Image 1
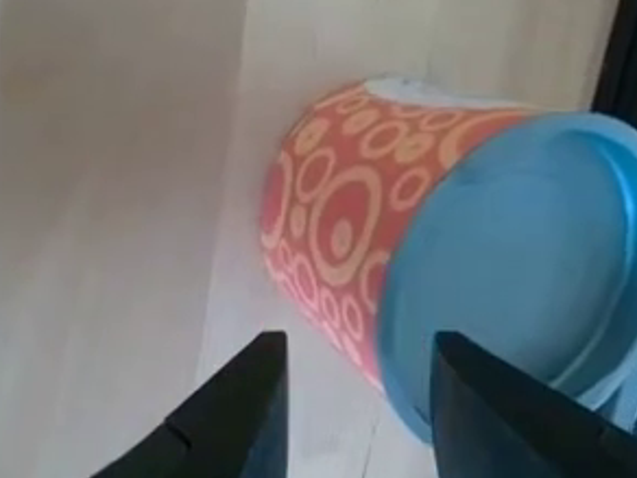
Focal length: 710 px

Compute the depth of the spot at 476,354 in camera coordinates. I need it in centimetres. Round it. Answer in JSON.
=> {"answer_cm": 9}
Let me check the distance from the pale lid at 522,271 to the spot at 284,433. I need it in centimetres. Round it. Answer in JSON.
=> {"answer_cm": 5}
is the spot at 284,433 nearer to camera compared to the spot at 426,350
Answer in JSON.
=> {"answer": true}
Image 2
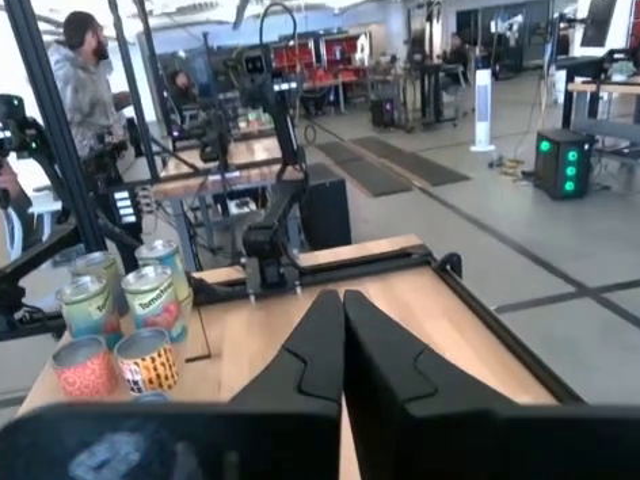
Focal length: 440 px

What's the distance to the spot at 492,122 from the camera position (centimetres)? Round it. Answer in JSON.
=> {"answer_cm": 596}
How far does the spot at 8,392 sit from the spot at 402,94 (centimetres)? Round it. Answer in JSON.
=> {"answer_cm": 555}
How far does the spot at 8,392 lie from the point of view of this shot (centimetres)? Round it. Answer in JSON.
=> {"answer_cm": 211}
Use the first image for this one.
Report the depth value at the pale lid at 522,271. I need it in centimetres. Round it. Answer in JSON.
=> {"answer_cm": 12}
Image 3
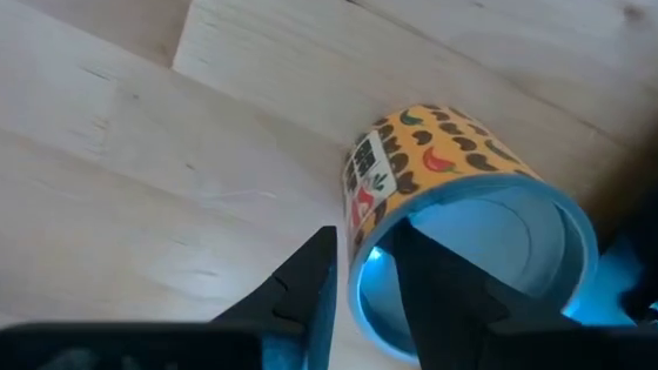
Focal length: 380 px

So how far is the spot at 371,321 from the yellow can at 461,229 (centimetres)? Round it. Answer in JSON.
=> {"answer_cm": 4}
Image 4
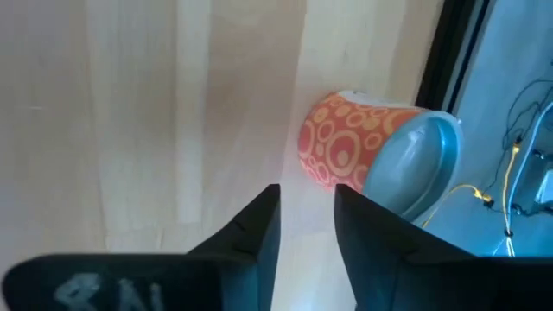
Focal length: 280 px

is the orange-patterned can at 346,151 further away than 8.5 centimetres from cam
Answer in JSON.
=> {"answer": true}
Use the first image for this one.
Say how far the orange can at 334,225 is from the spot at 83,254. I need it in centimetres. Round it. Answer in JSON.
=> {"answer_cm": 5}
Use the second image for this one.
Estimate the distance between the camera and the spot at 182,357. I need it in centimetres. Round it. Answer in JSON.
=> {"answer_cm": 58}
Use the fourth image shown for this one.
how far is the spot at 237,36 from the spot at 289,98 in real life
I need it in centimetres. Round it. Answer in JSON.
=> {"answer_cm": 4}
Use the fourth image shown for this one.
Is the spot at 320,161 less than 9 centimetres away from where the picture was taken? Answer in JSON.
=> {"answer": false}
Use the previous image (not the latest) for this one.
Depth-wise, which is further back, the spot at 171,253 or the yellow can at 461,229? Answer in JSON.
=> {"answer": "spot at 171,253"}
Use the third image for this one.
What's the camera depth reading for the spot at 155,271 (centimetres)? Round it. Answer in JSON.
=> {"answer_cm": 16}
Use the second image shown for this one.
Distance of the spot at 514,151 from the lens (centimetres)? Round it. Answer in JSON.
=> {"answer_cm": 508}
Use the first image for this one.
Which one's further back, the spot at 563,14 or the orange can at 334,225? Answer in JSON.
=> {"answer": "spot at 563,14"}
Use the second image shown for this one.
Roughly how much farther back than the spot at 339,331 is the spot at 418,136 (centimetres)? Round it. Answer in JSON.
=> {"answer_cm": 629}
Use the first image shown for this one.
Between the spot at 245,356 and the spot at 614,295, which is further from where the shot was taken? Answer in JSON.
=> {"answer": "spot at 614,295"}
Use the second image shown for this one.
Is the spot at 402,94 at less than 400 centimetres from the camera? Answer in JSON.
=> {"answer": false}
